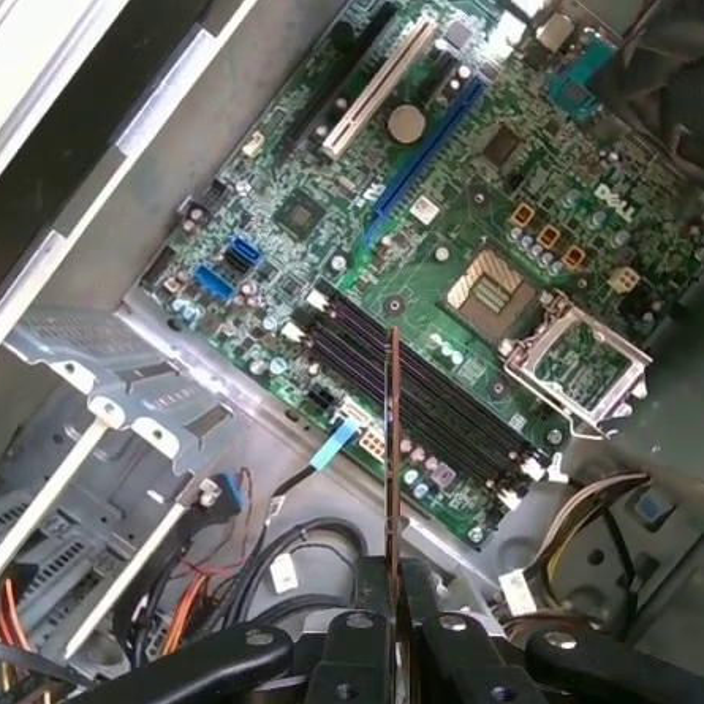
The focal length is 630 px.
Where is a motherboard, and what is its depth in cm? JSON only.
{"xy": [435, 182], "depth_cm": 34.4}
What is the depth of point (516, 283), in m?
0.35
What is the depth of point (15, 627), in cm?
23.4
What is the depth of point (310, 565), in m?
0.37
